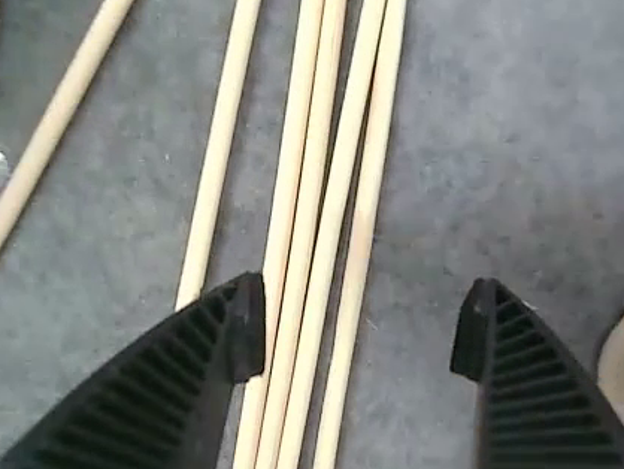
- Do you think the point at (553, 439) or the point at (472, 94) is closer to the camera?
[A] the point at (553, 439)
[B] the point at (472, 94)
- [A] the point at (553, 439)
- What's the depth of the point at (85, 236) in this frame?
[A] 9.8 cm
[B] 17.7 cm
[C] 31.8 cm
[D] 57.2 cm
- [B] 17.7 cm
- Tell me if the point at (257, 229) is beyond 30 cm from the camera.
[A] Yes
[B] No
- [B] No
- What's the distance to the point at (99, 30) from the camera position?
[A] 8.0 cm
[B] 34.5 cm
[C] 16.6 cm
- [C] 16.6 cm
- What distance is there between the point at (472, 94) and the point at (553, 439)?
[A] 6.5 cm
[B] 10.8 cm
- [B] 10.8 cm
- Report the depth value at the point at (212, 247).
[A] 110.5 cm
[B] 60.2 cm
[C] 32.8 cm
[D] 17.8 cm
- [D] 17.8 cm
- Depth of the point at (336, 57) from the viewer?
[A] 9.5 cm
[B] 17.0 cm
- [B] 17.0 cm
